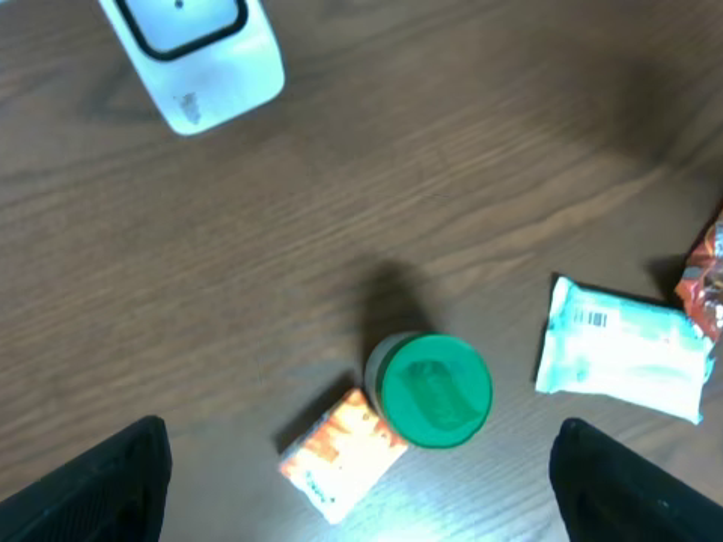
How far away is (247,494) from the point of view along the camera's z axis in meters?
0.342

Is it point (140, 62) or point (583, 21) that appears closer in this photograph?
point (140, 62)

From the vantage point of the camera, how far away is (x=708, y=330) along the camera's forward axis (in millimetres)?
362

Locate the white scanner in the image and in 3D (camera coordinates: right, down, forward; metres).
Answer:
[192,53], at (-0.106, -0.136, 0.304)

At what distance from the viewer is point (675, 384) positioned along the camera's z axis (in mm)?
360

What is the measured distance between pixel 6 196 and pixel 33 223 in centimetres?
2.8

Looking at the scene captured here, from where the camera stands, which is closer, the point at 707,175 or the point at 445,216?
the point at 445,216

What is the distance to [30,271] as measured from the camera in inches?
13.46

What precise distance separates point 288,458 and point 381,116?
259 millimetres

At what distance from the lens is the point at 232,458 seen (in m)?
0.343

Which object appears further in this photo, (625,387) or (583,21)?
(583,21)

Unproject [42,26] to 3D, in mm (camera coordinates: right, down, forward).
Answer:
(-239, -183, 361)

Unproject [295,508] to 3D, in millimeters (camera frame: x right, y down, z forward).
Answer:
(-47, 168, 345)

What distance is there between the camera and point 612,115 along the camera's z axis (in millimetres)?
400

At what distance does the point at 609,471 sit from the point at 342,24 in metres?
0.386

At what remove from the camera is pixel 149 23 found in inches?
11.75

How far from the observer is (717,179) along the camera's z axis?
404 mm

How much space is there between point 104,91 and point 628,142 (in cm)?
41.3
